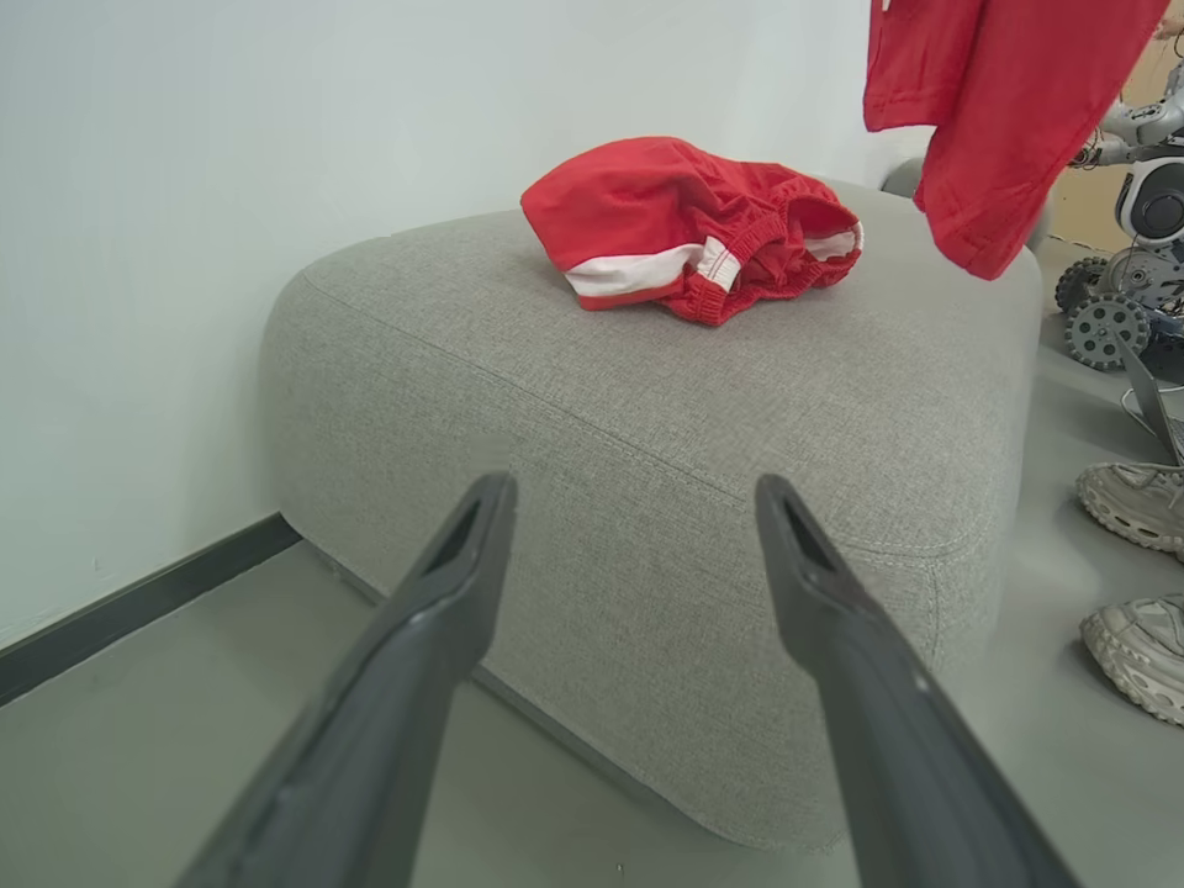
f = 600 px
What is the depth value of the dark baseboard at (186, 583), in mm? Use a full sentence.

From the lens, the dark baseboard at (186, 583) is about 557 millimetres away.

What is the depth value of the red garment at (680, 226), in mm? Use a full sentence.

From the lens, the red garment at (680, 226) is about 390 millimetres away.

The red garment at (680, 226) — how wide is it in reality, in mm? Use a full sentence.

The real-world width of the red garment at (680, 226) is close to 116 millimetres.

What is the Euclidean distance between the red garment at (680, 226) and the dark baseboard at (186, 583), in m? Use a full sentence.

The segment joining the red garment at (680, 226) and the dark baseboard at (186, 583) has a length of 0.552 metres.

